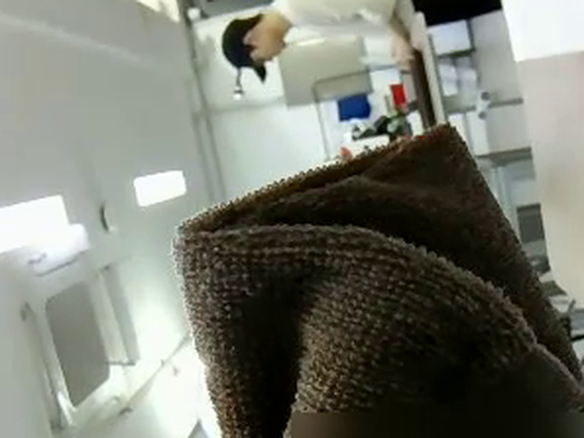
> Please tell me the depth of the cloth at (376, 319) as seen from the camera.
11.0 cm.
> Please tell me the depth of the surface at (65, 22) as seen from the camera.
362.6 cm.
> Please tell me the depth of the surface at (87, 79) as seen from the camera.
380.9 cm.
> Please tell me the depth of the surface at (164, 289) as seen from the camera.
427.3 cm.
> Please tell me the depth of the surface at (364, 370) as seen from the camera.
11.0 cm.
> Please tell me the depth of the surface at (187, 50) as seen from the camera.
577.0 cm.
